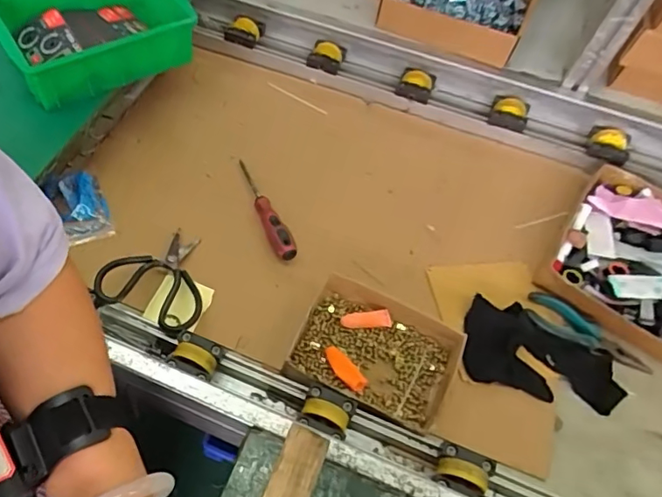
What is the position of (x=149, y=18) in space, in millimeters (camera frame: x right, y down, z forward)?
(-261, -330, 740)

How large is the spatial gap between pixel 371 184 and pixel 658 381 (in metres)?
0.431

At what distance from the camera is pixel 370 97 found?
0.877 metres

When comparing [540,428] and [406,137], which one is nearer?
[540,428]

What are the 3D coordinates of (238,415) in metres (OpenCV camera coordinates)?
(-0.090, 0.160, 0.497)

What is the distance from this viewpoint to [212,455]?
1.124m

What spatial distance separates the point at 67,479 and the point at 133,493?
0.039 m

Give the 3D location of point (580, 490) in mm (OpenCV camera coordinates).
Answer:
(260, 257, 599)

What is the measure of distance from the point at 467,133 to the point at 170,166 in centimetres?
46.1

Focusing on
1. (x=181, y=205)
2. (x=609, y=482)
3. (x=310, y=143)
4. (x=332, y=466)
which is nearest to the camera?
(x=332, y=466)

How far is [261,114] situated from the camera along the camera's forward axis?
824 millimetres

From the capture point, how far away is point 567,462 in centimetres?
61.6

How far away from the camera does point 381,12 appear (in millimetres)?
854

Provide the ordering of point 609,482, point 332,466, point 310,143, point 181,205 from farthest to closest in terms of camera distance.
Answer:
point 310,143 → point 181,205 → point 609,482 → point 332,466

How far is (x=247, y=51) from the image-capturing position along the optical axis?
2.825 feet

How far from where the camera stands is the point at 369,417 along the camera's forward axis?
0.570 m

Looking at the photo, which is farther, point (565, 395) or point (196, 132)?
point (196, 132)

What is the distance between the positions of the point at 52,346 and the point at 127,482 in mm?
91

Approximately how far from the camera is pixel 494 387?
0.644 m

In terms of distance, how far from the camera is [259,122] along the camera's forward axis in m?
0.814

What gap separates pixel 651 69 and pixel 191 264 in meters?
0.702

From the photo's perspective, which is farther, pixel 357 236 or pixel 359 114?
pixel 359 114

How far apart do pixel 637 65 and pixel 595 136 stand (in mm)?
106
